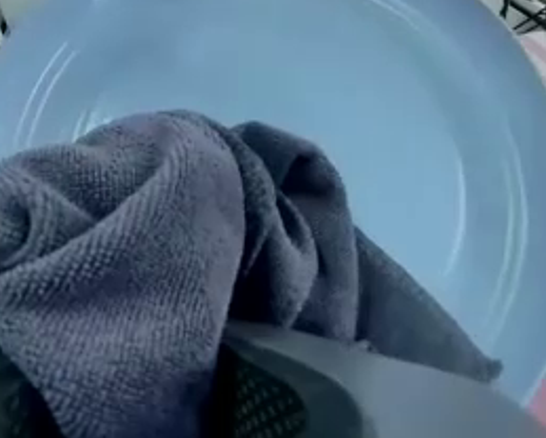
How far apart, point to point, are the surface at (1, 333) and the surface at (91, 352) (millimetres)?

The 3D distance between the surface at (1, 333) and the surface at (91, 352) comes to 21 millimetres.

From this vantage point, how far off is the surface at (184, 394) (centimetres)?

Measured from the camera, the surface at (184, 394) is 7.6 centimetres away.

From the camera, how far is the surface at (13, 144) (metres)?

Measured from the camera, the surface at (13, 144) is 0.115 metres away.

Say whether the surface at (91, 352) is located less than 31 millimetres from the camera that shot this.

no

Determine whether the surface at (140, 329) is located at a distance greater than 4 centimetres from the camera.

yes

